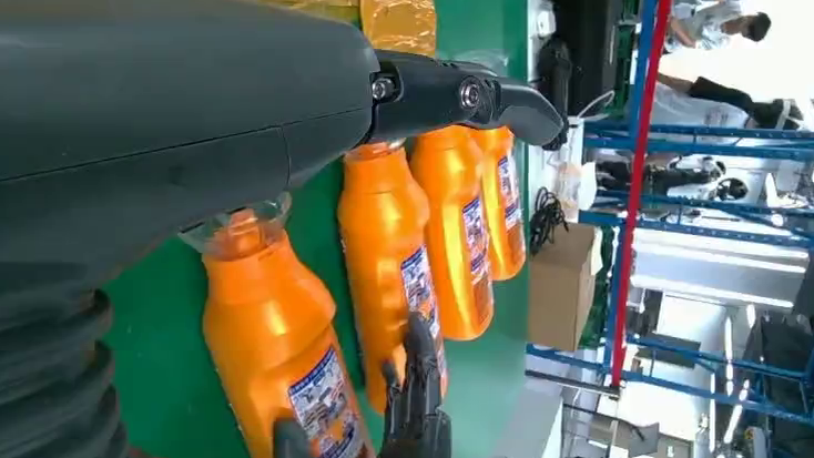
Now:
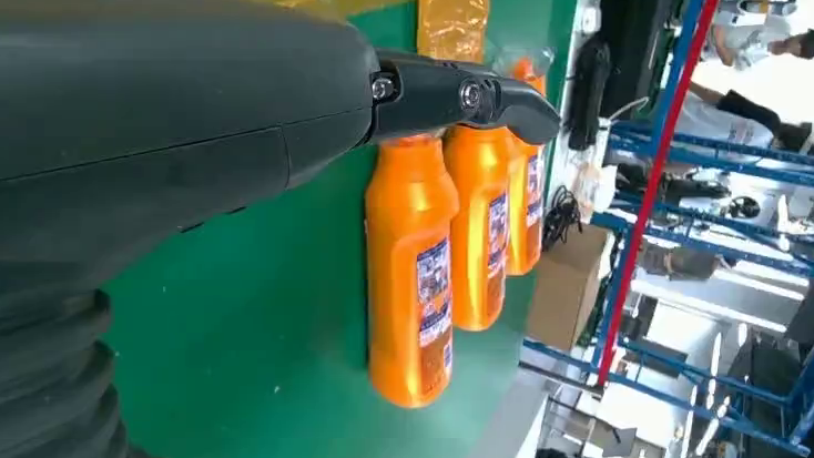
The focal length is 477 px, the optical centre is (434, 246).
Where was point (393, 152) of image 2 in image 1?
[357, 164]
